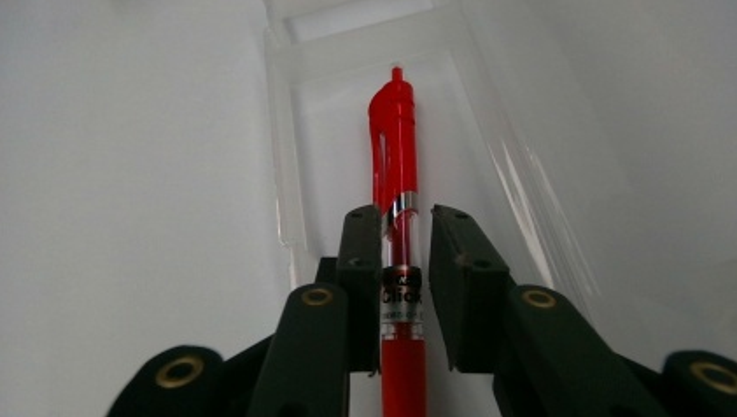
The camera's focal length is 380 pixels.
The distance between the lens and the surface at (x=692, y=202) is 115 millimetres.
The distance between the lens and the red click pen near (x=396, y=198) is 96 millimetres.
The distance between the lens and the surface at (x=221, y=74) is 164 millimetres.
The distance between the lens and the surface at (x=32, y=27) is 198 millimetres.
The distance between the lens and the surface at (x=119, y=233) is 140 millimetres.
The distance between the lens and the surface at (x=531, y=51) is 145 millimetres.
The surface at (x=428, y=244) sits 100 millimetres from the camera.
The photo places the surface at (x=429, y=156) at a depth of 134 millimetres.
